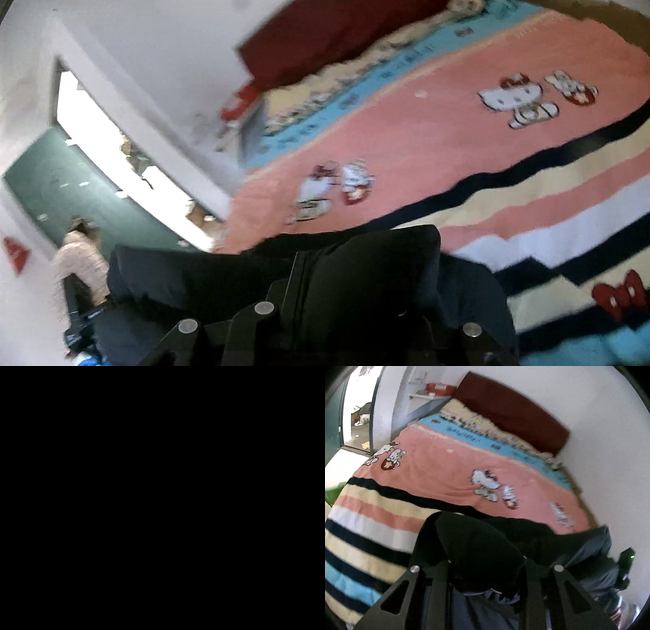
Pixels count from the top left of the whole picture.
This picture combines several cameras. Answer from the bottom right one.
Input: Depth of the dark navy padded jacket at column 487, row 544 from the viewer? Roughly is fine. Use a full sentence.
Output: The depth at the dark navy padded jacket at column 487, row 544 is 3 inches.
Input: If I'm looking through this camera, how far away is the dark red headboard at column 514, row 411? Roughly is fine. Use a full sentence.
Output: The estimated depth of the dark red headboard at column 514, row 411 from the camera is 40 inches.
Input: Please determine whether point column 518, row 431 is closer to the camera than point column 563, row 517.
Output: no
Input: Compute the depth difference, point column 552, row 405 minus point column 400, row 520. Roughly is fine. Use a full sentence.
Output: Depth-wise, point column 552, row 405 exceeds point column 400, row 520 by 29 inches.
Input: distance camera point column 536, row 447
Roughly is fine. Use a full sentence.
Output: Along the camera's viewing axis, point column 536, row 447 is 51 inches out.
